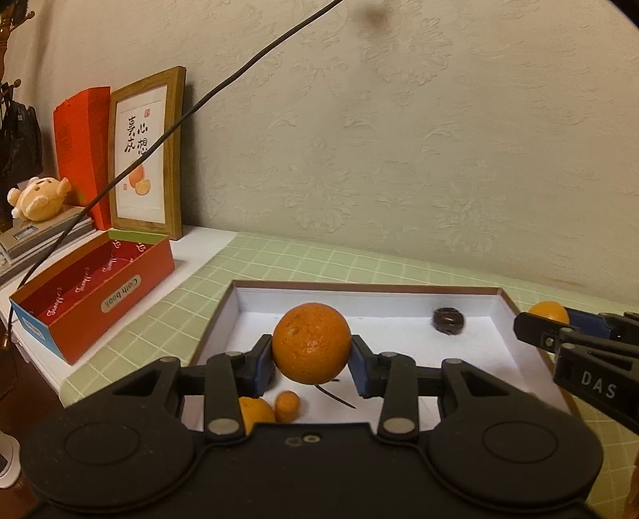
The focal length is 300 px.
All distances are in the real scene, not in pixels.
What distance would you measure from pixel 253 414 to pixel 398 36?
0.507 metres

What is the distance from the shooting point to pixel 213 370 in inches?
3.53

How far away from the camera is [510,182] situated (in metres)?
0.379

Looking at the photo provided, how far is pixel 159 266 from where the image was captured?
0.402 m

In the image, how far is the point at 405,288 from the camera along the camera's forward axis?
1.087 ft

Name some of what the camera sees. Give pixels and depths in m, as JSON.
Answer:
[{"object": "white shallow box", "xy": [502, 319], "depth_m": 0.303}, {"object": "dark fruit", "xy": [450, 321], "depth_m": 0.307}]

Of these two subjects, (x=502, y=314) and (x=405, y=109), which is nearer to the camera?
(x=502, y=314)

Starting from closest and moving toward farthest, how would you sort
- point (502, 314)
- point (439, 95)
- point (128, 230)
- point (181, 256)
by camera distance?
point (502, 314) → point (439, 95) → point (181, 256) → point (128, 230)

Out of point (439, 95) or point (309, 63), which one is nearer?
point (439, 95)

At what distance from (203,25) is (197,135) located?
0.781 ft

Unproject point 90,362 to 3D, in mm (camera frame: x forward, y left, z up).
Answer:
(258, 256, -105)

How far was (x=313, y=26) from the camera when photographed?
1.180 feet

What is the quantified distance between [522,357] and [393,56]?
44.1 centimetres

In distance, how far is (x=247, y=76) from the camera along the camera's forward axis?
17.15 inches

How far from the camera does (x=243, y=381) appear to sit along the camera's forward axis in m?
0.103

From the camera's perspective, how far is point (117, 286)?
1.054ft

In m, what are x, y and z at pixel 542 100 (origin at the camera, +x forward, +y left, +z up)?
(0.294, -0.349, 0.260)

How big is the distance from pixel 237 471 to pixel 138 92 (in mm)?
697
